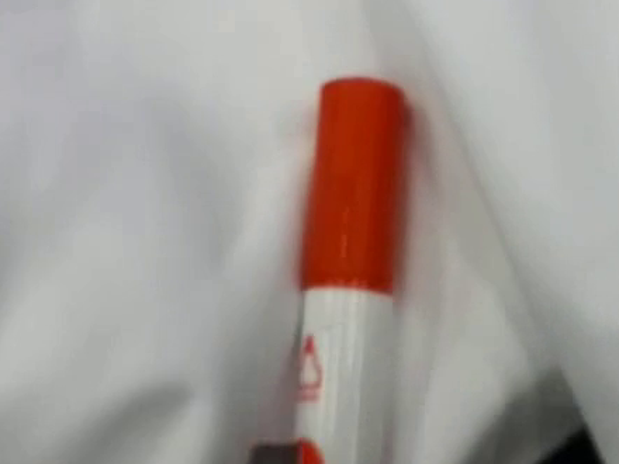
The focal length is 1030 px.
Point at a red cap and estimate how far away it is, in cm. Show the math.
Location: (352, 203)
Edges: (348, 287), (367, 78)
Apparent size = √((367 - 348)² + (287 - 78)²) = 210 px
Physical size ≈ 3.7 cm
Distance from the camera = focal length × physical size / apparent size = 1030 × 3.7 / 210 = 18.1 cm
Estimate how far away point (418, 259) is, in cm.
18.5
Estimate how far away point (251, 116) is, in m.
0.183
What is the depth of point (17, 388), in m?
0.166
